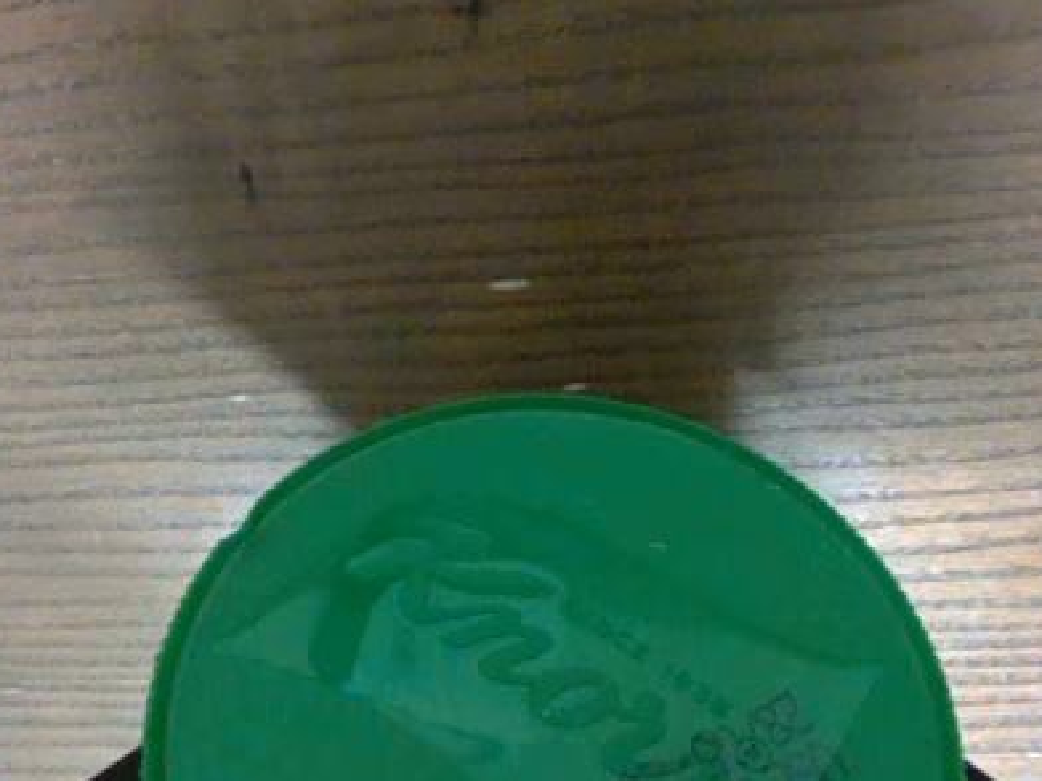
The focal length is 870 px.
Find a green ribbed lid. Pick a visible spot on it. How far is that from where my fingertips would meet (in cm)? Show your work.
Where the fingertips would meet: at (519, 763), depth ≈ 9.5 cm
Green ribbed lid: at (554, 705), depth ≈ 6.8 cm
Forward = object depth - fingertip depth = 6.8 - 9.5 = -2.7 cm
Right of the fingertips ≈ 0.3 cm
Down from the fingertips ≈ -1.4 cm
Straight-line distance = √(forward² + right² + down²) = √((-2.7)² + 0.3² + (-1.4)²) = 3.1 cm
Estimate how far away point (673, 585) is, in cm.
7.1
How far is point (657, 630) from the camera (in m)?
0.07
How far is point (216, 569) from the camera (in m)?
0.07
